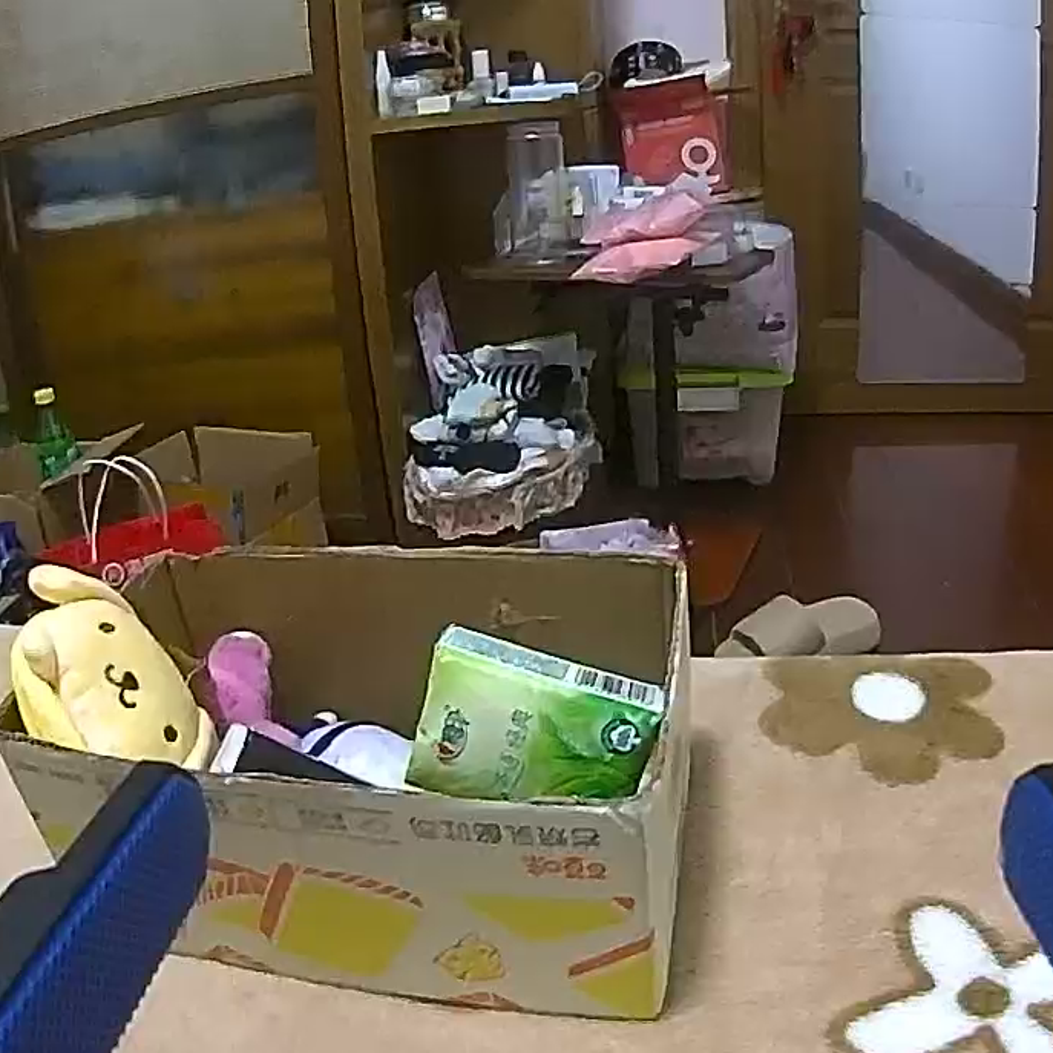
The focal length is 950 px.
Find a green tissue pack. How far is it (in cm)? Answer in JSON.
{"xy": [535, 731], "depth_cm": 28.5}
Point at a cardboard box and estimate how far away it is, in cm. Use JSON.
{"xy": [455, 889], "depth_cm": 27.3}
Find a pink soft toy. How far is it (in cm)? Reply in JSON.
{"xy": [241, 673], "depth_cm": 37.7}
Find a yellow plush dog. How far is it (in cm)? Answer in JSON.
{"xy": [103, 685], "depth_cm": 29.7}
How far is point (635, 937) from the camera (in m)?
0.27
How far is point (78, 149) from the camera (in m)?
1.34
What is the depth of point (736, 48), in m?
1.70
